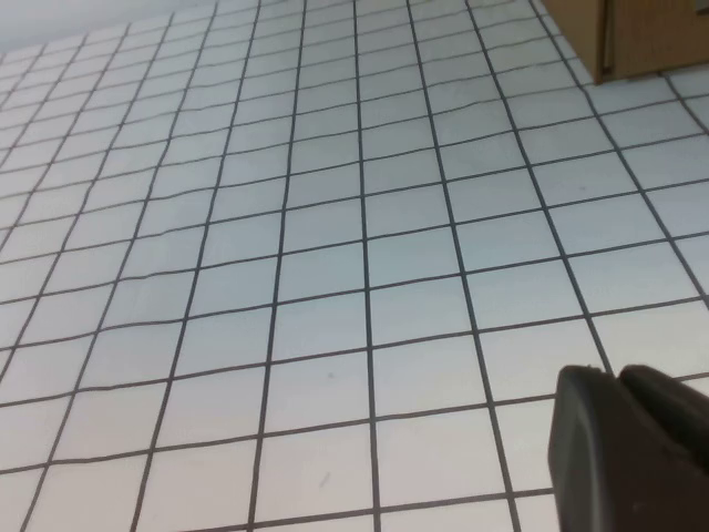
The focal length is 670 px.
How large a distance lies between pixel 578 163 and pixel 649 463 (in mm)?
314

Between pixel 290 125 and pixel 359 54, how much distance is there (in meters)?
0.106

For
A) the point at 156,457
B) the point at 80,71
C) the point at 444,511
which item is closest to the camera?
the point at 444,511

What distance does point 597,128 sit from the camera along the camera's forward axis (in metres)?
0.395

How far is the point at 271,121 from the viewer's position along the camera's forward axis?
494 mm

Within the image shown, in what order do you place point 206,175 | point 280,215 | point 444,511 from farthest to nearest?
point 206,175
point 280,215
point 444,511

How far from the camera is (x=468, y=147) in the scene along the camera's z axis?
0.411 m

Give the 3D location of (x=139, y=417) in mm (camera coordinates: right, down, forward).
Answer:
(-99, 66, 308)

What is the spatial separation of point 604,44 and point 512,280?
0.187 metres

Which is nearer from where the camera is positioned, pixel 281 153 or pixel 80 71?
pixel 281 153

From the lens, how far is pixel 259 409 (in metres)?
0.296

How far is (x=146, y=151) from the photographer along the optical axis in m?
0.503

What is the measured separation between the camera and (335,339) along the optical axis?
317mm

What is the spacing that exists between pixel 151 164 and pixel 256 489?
295 mm

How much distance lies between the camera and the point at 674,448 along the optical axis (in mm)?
89

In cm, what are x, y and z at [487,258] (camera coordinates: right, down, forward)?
(6.5, -0.7, 33.4)

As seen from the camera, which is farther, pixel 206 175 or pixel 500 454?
pixel 206 175

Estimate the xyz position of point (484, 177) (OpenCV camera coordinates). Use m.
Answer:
(0.073, -0.054, 0.384)

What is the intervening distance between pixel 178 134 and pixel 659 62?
1.095 feet

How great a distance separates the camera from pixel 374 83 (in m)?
0.502

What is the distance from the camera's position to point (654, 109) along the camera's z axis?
1.301ft

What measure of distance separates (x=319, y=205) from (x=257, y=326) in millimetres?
98

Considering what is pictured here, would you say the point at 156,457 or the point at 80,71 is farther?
the point at 80,71
